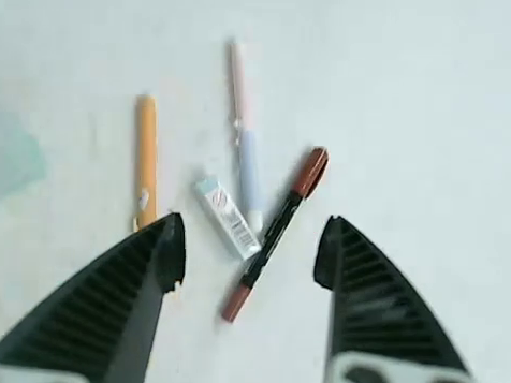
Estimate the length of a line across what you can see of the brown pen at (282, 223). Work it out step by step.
Real span ≈ 14.9 cm
Edge pixels: (227, 321), (324, 149)
Span in pixels = √((324 - 227)² + (321 - 149)²) = 197 px
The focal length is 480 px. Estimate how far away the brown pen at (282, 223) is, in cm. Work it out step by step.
Distance = focal length × real span / span in pixels = 480 × 14.9 / 197 = 36.3 cm
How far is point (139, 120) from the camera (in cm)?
33.8
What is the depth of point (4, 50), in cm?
31.6
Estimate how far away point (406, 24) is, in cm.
42.3
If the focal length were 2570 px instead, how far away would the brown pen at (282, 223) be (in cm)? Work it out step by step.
Distance = focal length × real span / span in pixels = 2570 × 14.9 / 197 = 194.4 cm
